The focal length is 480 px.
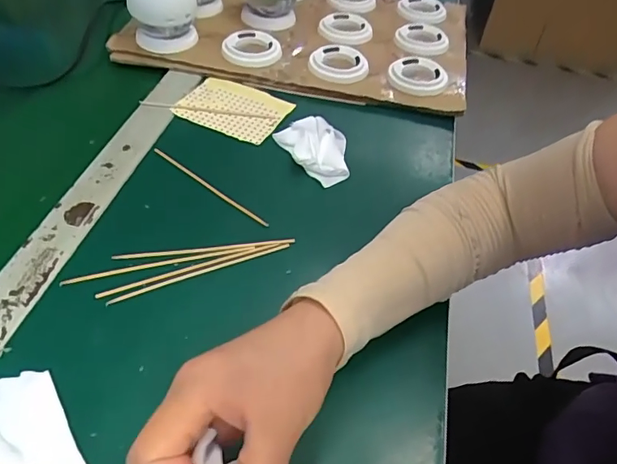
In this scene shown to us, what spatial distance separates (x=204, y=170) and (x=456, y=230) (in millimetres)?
248

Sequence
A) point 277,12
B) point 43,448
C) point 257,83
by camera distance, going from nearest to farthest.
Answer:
point 43,448 → point 257,83 → point 277,12

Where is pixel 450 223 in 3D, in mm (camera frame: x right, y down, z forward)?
(96, -6, 326)

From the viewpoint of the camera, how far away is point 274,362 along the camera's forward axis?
0.222 m

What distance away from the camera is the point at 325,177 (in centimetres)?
47.1

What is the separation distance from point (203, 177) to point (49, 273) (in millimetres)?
156

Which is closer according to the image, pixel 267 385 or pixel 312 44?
pixel 267 385

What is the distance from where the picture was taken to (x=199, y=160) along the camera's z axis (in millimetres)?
473

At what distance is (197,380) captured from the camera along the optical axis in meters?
0.206

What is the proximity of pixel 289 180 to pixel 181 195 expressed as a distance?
10.4 centimetres

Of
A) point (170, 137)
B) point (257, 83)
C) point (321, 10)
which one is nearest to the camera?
point (170, 137)

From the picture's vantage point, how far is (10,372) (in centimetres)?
31.4

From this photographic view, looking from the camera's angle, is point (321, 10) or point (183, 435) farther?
point (321, 10)

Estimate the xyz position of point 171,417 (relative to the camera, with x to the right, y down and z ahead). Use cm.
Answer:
(-5.6, 7.6, 20.0)

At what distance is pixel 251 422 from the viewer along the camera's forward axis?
205 millimetres

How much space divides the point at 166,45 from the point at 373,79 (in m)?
0.263

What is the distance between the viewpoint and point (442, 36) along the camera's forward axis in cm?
66.1

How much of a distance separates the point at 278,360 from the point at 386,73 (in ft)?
1.568

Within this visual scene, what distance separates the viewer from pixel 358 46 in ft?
2.074

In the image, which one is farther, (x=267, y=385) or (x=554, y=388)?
(x=554, y=388)

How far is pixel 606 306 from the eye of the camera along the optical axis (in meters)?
1.284

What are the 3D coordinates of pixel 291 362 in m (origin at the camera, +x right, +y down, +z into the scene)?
(-0.008, 0.060, 0.223)

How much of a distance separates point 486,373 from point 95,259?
121.8 centimetres
